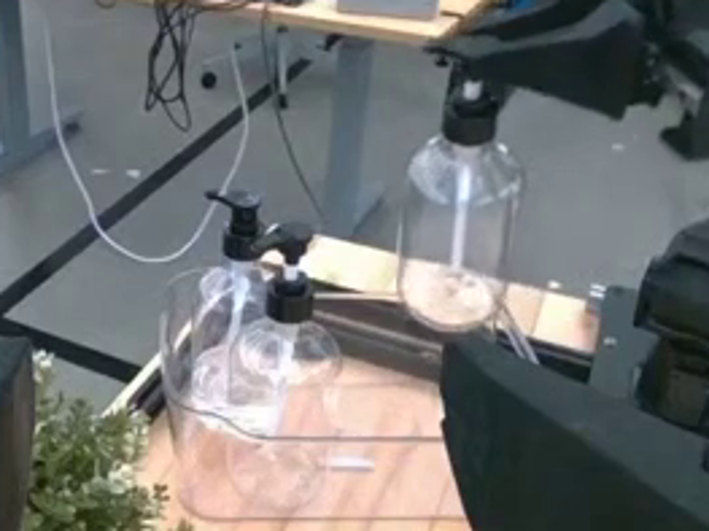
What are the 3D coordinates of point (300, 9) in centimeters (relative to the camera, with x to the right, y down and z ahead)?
(-12.4, -57.1, 194.4)

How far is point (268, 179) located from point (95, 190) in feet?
1.94

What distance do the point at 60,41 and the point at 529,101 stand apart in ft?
6.82

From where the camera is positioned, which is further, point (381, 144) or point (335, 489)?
point (381, 144)

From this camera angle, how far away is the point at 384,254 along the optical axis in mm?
916

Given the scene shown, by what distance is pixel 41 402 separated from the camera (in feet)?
1.28

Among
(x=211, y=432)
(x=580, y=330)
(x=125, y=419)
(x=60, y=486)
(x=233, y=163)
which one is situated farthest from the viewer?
(x=233, y=163)

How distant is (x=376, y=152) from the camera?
3.18 metres

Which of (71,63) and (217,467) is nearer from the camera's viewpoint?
(217,467)

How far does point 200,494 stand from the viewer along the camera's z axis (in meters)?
0.61

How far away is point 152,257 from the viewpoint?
8.192ft

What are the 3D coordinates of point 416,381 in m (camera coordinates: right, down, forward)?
(0.047, 0.097, 0.763)

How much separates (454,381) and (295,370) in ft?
1.59

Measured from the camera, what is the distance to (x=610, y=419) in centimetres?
8.8

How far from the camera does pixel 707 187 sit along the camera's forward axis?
324.3 cm

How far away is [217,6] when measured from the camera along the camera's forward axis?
1969 mm

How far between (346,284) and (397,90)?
2.92 metres

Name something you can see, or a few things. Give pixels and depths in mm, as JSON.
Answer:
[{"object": "pump bottle", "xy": [456, 225], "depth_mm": 530}]
